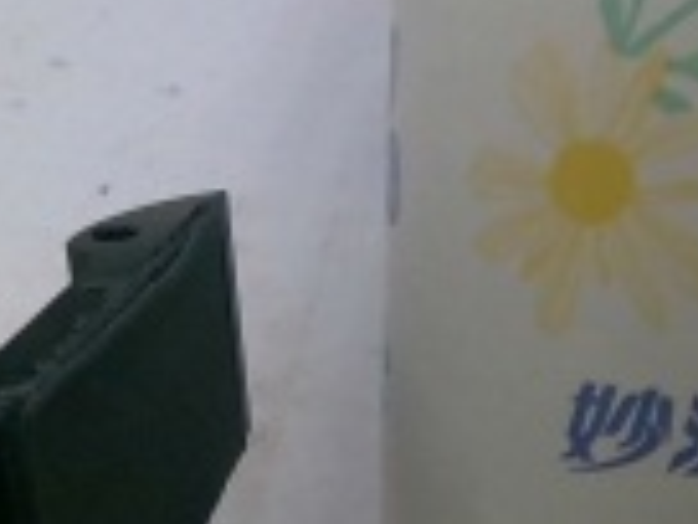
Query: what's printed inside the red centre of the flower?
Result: The flower's centre is yellow, not red, and it looks plain with nothing printed in it.
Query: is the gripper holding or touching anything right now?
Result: No, the visible finger has clear space around its tip and isn't touching anything I can see.
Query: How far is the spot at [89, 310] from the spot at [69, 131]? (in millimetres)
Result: 211
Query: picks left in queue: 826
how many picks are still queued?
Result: 826 picks
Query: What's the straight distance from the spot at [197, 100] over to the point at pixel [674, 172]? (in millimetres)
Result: 226
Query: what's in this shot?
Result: A dark gripper finger sits at the lower left over a pale surface, next to a light-coloured item on the right printed with a flower and blue Chinese lettering.
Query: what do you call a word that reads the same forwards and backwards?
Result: It's called a palindrome, like "level".
